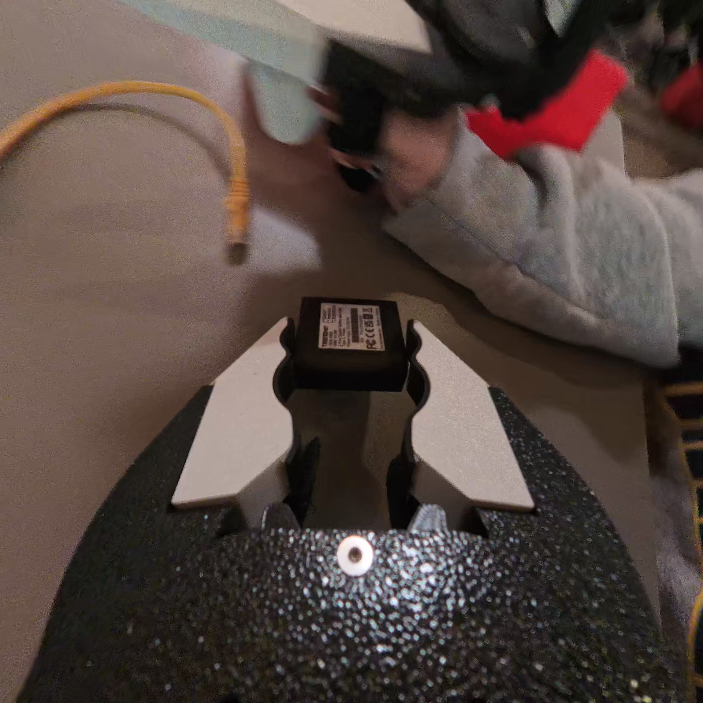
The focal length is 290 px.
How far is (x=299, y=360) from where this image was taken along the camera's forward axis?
121mm

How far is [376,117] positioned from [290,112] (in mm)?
39

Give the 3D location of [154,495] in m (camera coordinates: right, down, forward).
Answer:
(-0.041, 0.030, 0.062)

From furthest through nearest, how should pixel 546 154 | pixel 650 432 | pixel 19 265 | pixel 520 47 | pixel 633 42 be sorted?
1. pixel 633 42
2. pixel 650 432
3. pixel 546 154
4. pixel 19 265
5. pixel 520 47

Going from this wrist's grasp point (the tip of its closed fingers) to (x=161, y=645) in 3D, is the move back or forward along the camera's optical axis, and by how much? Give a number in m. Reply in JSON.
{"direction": "back", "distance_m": 0.112}

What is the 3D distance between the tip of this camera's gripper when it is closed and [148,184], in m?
0.162

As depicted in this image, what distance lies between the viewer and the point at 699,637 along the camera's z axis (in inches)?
5.88

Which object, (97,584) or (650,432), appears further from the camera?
(650,432)

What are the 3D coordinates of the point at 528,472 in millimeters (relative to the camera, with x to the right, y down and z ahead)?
(40, 28, 67)

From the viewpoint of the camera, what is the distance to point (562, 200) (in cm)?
17.5

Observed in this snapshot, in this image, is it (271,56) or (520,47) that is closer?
(271,56)

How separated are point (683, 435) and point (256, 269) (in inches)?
11.94

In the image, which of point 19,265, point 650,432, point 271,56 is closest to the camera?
point 271,56

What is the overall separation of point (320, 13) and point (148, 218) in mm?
143

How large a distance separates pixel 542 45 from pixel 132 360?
9.28 inches

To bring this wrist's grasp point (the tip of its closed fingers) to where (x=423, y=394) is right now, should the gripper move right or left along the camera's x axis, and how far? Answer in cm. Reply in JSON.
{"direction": "right", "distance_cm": 2.3}

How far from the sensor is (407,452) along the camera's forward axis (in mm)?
74

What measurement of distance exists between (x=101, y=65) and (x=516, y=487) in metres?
0.359

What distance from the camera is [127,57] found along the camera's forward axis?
0.746 ft

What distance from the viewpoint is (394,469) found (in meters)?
0.156

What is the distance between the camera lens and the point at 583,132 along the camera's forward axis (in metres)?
0.201

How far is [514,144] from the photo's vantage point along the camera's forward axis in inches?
8.35

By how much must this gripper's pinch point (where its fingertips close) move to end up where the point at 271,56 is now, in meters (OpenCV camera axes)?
(-0.027, -0.085, -0.051)

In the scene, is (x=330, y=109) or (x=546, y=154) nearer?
(x=330, y=109)

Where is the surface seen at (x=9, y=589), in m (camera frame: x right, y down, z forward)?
(-0.122, 0.085, 0.105)

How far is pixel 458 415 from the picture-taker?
0.270 ft

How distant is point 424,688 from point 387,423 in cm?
12.9
